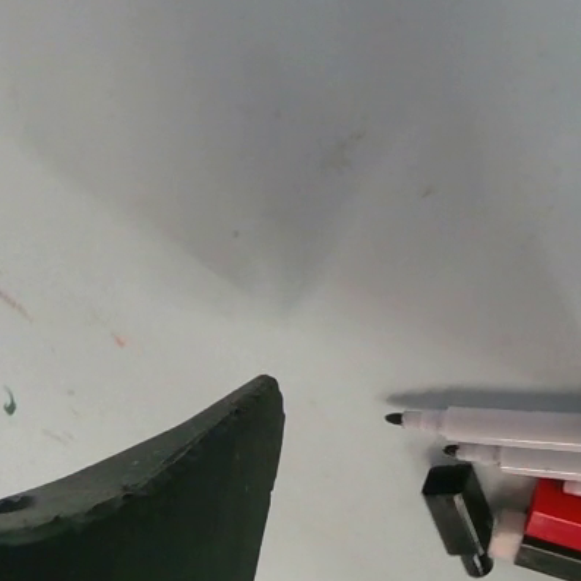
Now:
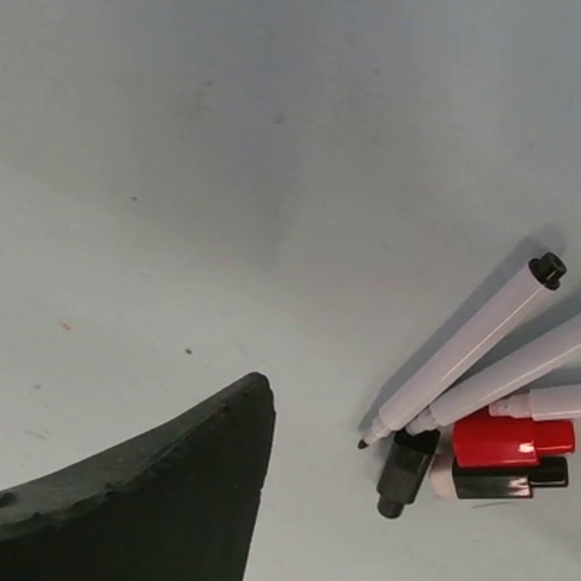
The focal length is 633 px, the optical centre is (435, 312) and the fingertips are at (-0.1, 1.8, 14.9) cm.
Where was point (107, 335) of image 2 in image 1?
[163, 358]
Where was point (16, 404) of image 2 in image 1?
[42, 404]
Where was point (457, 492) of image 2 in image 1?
[517, 558]
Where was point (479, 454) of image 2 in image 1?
[554, 529]
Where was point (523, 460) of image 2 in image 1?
out of view
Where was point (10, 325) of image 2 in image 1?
[54, 327]
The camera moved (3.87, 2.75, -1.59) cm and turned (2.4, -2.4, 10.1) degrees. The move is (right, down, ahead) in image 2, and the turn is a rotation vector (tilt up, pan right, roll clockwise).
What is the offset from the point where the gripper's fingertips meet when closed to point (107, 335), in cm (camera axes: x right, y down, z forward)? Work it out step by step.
Same point in image 1: (163, 358)
Lens distortion: small
Corrected for the turn = (163, 358) rotated by (-2.4, 2.4, -10.1) degrees = (207, 428)
Shift in x = 207 - 107 = 100 px
Pixels from centre = 207 - 435 = -228 px
Depth = (focal length * move right - pixels from centre * move ahead) / shift = (633 * 3.87 - (-228) * (-1.59)) / 100 = (2449.71 - 362.52) / 100 = 2087.19 / 100 = 20.9 cm
Right of the camera = (x - centre x) * depth / focal length = (107 - 435) * 20.9 / 633 = -10.8 cm
Down from the camera = (y - centre y) * depth / focal length = (335 - 312) * 20.9 / 633 = 0.8 cm
From the fingertips = (right, down, depth) - fingertips = (-10.8, 0.8, 20.9) - (-0.1, 1.8, 14.9) = (-10.7, -1.0, 6.0) cm
Would closing now pinch that exact spot? no
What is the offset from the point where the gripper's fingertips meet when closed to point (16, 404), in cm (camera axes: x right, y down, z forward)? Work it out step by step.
Same point in image 1: (42, 404)
Lens distortion: small
Corrected for the turn = (42, 404) rotated by (-2.4, 2.4, -10.1) degrees = (98, 493)
Shift in y = 493 - 404 = 89 px
Pixels from centre = 493 - 312 = 181 px
Depth = (focal length * move down - pixels from centre * move ahead) / shift = (633 * 2.75 - 181 * (-1.59)) / 89 = (1740.75 - (-287.79)) / 89 = 2028.54 / 89 = 22.8 cm
Right of the camera: about -15.3 cm
Down from the camera: about 3.4 cm
From the fingertips = (right, down, depth) - fingertips = (-15.3, 3.4, 22.8) - (-0.1, 1.8, 14.9) = (-15.2, 1.6, 7.9) cm
Would closing now pinch that exact spot? no
